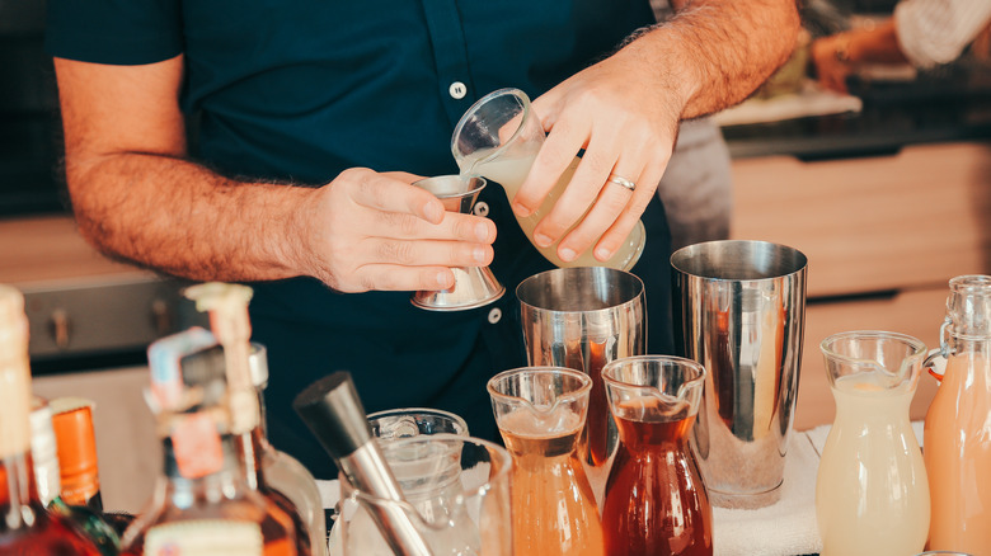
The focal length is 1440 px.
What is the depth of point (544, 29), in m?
1.31
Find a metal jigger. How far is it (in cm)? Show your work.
Location: (465, 277)
Edges: (454, 175), (463, 310)
Size in pixels = √((463 - 454)² + (310 - 175)²) = 135 px
True size ≈ 9.7 cm
Depth = focal length × true size / size in pixels = 1440 × 9.7 / 135 = 103.5 cm
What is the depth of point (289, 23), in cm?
126.7
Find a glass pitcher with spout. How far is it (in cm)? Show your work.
Location: (510, 163)
Edges: (469, 109), (619, 269)
Size in pixels = √((619 - 469)² + (269 - 109)²) = 219 px
True size ≈ 16.0 cm
Depth = focal length × true size / size in pixels = 1440 × 16.0 / 219 = 105.2 cm
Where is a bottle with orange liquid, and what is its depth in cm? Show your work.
Location: (961, 423)
Edges: (956, 550), (968, 276)
Size in pixels = √((968 - 956)² + (550 - 276)²) = 274 px
True size ≈ 17.5 cm
Depth = focal length × true size / size in pixels = 1440 × 17.5 / 274 = 92.0 cm
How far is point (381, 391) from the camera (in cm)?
139.3
